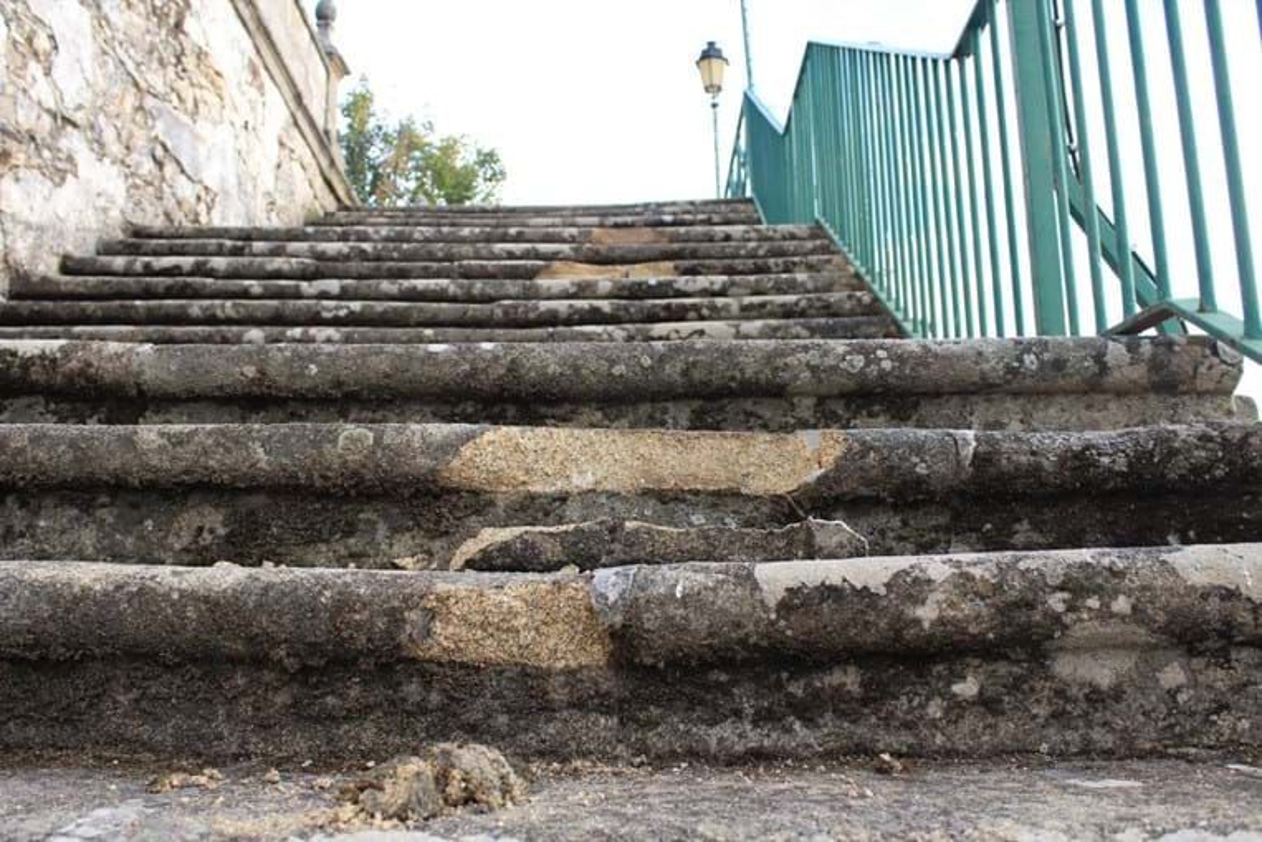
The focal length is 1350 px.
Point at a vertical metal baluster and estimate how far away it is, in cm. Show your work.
Location: (989, 182)
Edge pixels: (976, 30), (999, 334)
Apparent size = √((999 − 976)² + (334 − 30)²) = 305 px
Actual size ≈ 102.9 cm
Depth = focal length × actual size / apparent size = 1350 × 102.9 / 305 = 455.5 cm
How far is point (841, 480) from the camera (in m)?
3.55
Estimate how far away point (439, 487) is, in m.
3.55
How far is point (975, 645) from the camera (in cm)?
303.5
